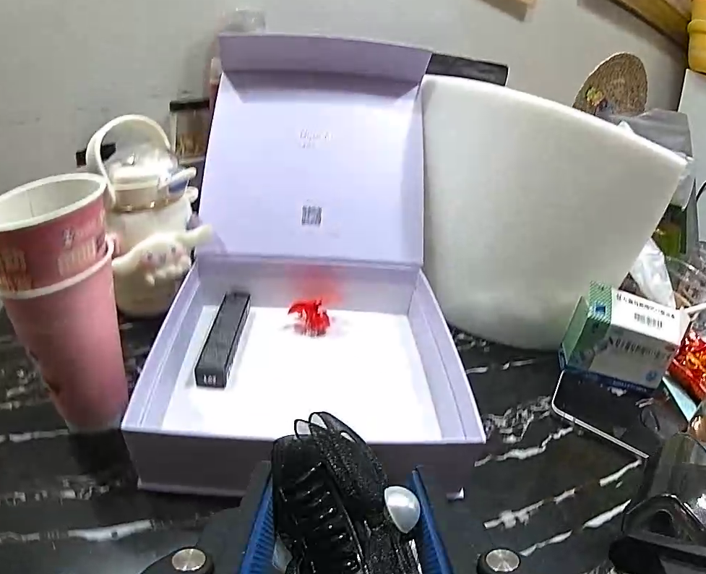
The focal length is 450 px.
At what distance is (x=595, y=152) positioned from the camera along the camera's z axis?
0.34 m

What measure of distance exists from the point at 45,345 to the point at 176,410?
0.390 ft

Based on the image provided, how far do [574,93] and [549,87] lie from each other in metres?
0.07

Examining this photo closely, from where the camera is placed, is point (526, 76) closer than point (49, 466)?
No

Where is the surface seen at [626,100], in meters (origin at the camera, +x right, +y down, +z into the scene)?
(0.495, -0.366, 0.654)

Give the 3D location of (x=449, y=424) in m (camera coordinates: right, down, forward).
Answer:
(0.072, 0.100, 0.309)

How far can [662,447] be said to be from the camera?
135mm

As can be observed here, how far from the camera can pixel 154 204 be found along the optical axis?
0.36 metres

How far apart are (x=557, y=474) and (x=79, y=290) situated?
0.36 m

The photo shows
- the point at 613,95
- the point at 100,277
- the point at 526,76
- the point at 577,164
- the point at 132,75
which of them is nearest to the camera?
the point at 100,277

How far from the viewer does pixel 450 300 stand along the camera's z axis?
453mm

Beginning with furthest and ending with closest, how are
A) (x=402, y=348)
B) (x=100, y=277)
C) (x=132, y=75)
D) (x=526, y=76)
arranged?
(x=526, y=76) > (x=132, y=75) > (x=402, y=348) > (x=100, y=277)

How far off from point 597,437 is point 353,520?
336 millimetres

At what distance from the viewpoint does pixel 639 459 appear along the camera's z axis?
31.5cm

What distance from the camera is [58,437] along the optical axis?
272mm

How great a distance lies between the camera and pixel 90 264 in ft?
0.76

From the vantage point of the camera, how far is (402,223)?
0.44 meters

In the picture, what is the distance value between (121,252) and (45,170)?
0.32 m

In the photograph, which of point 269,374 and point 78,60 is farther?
point 78,60

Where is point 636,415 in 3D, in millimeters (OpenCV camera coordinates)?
(282, 114, 360)

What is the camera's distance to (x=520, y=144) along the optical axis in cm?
36.8

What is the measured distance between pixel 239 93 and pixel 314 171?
13.0 centimetres

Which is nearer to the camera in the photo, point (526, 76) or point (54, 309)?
point (54, 309)
